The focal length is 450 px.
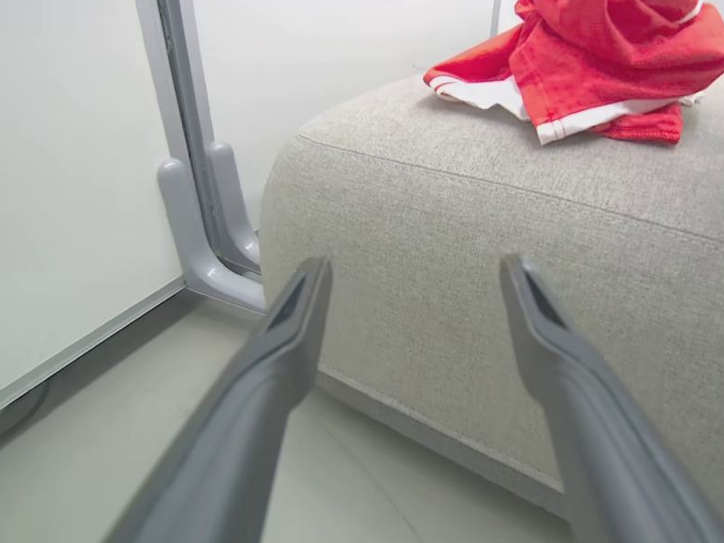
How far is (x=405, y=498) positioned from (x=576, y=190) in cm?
35.4

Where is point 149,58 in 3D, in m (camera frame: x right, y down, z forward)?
(-0.237, -0.241, 0.517)

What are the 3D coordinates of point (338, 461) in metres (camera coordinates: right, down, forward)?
(-0.023, 0.202, 0.500)

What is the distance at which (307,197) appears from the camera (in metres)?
0.369

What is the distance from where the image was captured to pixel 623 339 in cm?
24.4

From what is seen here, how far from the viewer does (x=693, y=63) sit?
0.832 feet

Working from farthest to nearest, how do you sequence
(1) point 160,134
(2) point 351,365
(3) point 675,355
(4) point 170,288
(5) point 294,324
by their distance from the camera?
(4) point 170,288
(1) point 160,134
(2) point 351,365
(3) point 675,355
(5) point 294,324

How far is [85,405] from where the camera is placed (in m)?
0.585

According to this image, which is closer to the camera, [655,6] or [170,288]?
[655,6]

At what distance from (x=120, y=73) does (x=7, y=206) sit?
17.3cm

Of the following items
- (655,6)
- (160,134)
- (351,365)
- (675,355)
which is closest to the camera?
(675,355)

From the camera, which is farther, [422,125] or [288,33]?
[288,33]

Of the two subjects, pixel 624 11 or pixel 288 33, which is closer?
pixel 624 11

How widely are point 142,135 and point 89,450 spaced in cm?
35.1

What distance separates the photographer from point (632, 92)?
0.865 feet

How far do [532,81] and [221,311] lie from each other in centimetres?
56.7

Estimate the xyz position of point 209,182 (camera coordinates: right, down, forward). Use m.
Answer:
(-0.210, -0.125, 0.649)

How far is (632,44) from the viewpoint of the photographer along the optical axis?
0.263m

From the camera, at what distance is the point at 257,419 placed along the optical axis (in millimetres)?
73

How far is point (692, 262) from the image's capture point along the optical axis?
0.220 meters

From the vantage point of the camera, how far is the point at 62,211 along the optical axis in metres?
0.499

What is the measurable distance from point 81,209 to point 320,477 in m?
0.380

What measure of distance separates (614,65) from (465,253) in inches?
6.33
